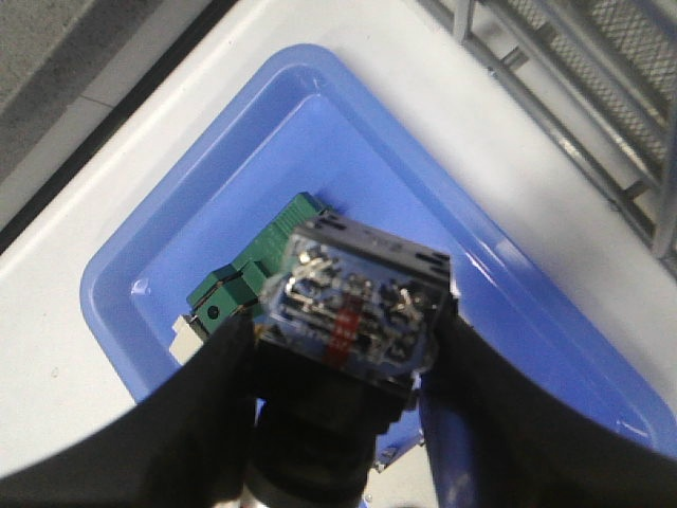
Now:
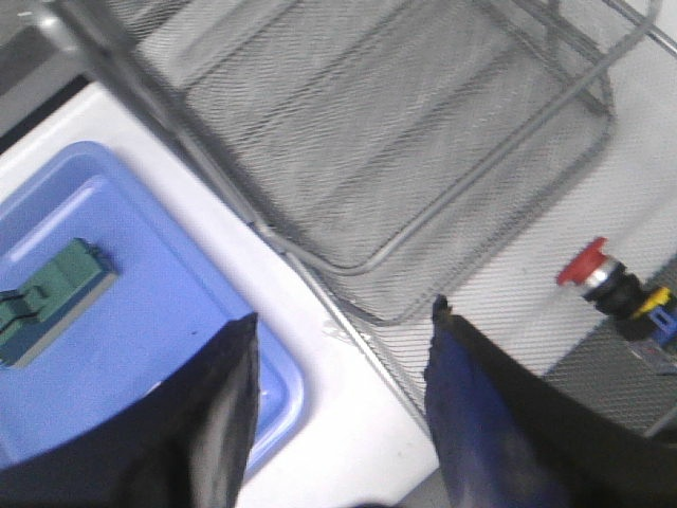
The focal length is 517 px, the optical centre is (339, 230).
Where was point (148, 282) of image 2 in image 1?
hidden
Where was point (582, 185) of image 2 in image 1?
out of view
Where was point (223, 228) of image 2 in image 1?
[504, 173]
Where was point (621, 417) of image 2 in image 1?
out of view
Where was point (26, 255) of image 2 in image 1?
[231, 208]
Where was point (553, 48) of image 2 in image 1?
out of view
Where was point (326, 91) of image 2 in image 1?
out of view
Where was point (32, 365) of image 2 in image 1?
hidden
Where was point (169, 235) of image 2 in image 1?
[438, 193]
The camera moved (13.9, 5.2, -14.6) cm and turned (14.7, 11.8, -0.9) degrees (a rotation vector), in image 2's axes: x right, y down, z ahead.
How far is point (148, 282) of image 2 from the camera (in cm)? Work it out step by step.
In image 1: hidden, so can't triangulate
Depth ≈ 46.2 cm
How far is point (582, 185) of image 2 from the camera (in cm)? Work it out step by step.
In image 1: out of view, so can't triangulate
Depth ≈ 42.1 cm
